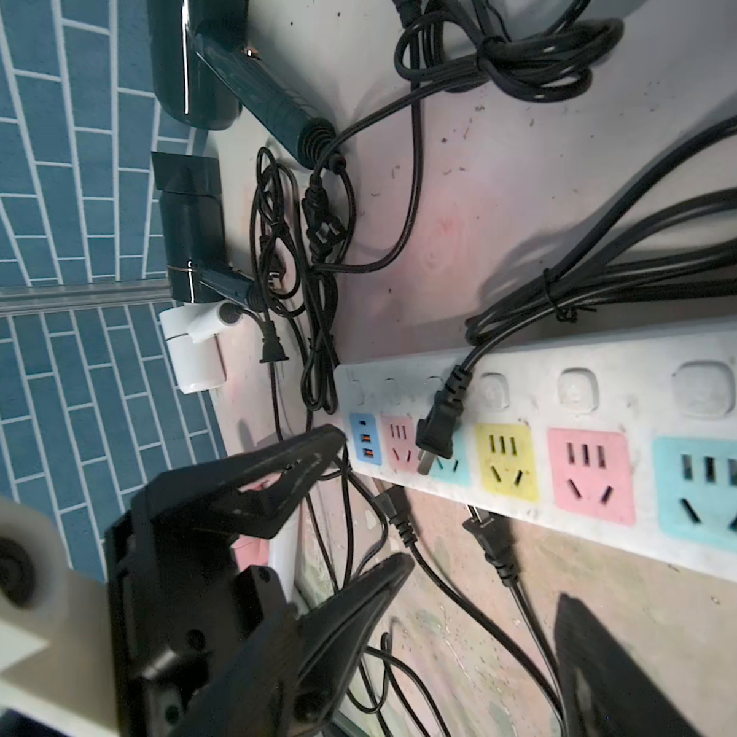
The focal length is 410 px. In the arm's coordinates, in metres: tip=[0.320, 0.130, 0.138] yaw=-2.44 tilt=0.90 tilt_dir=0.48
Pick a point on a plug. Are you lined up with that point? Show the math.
Plug: pixel (437, 425)
Where the gripper would land if lowered straight down: (619, 479)
Offset right in the picture ~ -0.081 m
Offset up in the picture ~ -0.003 m
Picture right, in the arm's axes = (cos(yaw), sin(yaw)) = (cos(-2.44), sin(-2.44)) = (-0.764, -0.645)
Picture up, in the arm's axes = (-sin(yaw), cos(yaw)) = (0.645, -0.764)
Move = offset right * picture right + offset up * picture up = -0.081 * (-0.764, -0.645) + (-0.003) * (0.645, -0.764) = (0.060, 0.055) m
Target = tip + move = (0.320, 0.130) + (0.060, 0.055) = (0.380, 0.185) m
Distance to move = sqrt(0.060**2 + 0.055**2) = 0.081 m
Lined up (within 0.02 m)? 0.081 >= 0.02, so no
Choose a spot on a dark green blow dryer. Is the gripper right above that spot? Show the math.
Dark green blow dryer: pixel (220, 75)
Where the gripper would land if lowered straight down: (619, 479)
Offset right in the picture ~ -0.335 m
Offset up in the picture ~ 0.200 m
Picture right, in the arm's axes = (cos(yaw), sin(yaw)) = (cos(-2.44), sin(-2.44)) = (-0.764, -0.645)
Picture up, in the arm's axes = (-sin(yaw), cos(yaw)) = (0.645, -0.764)
Move = offset right * picture right + offset up * picture up = -0.335 * (-0.764, -0.645) + 0.200 * (0.645, -0.764) = (0.385, 0.063) m
Target = tip + move = (0.320, 0.130) + (0.385, 0.063) = (0.705, 0.193) m
Distance to move = sqrt(0.385**2 + 0.063**2) = 0.390 m
Lined up (within 0.02 m)? 0.390 >= 0.02, so no
